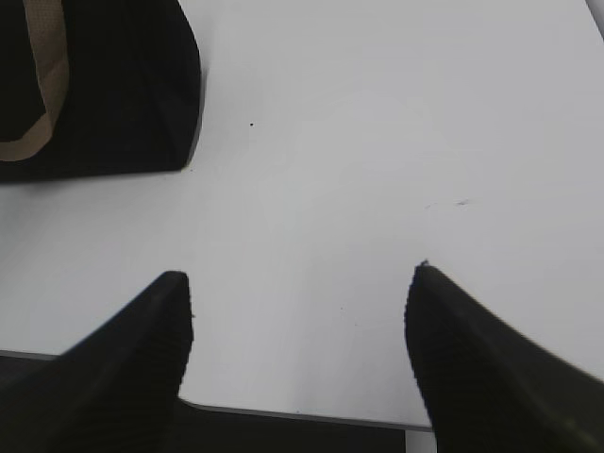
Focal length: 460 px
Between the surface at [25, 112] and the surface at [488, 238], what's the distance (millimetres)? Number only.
397
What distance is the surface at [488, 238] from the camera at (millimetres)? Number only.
381
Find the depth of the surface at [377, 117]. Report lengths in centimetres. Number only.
46.0
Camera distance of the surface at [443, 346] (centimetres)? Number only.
9.6
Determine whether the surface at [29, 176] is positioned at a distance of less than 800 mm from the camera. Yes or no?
yes
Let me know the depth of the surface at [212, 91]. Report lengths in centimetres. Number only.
49.3
